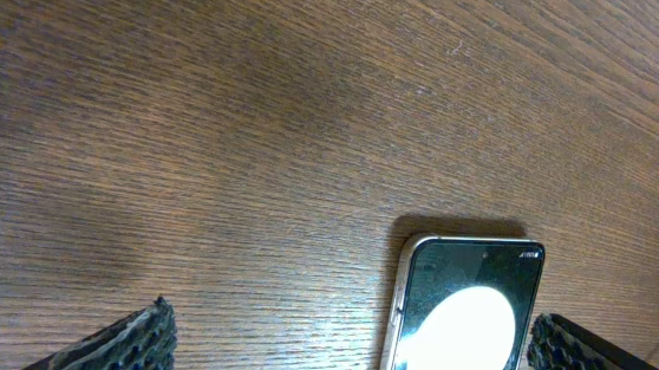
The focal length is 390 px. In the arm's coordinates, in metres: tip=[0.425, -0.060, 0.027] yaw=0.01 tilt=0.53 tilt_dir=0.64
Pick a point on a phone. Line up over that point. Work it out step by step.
Phone: at (467, 285)
Where the gripper would land: (306, 276)
Offset right in the image ≈ 0.065 m
Offset up in the image ≈ -0.012 m
Image right, in the arm's axes = (cos(yaw), sin(yaw)) = (cos(0.01), sin(0.01)) = (1.000, 0.010)
Image up, in the arm's axes = (-sin(yaw), cos(yaw)) = (-0.010, 1.000)
Move = offset right × image right + offset up × image up = 0.065 × (1.000, 0.010) + (-0.012) × (-0.010, 1.000) = (0.065, -0.011) m
Target = tip + move = (0.425, -0.060) + (0.065, -0.011) = (0.490, -0.071) m
Length of the move = √(0.065² + (-0.011)²) = 0.066 m
Lined up before moving (within 0.02 m)? 0.066 ≥ 0.02, so no
